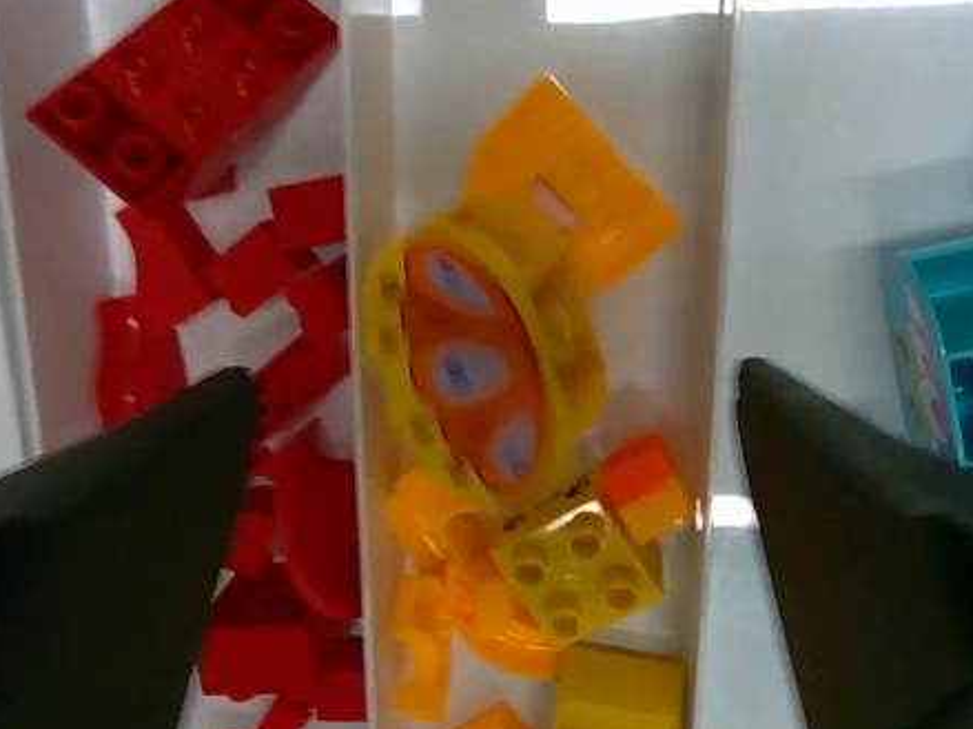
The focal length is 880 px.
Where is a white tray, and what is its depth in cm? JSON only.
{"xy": [814, 105], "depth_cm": 20.1}
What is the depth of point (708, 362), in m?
0.203
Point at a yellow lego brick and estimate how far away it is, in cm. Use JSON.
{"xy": [568, 559], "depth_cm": 21.3}
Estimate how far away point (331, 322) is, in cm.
20.4
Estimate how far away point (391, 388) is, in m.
0.191
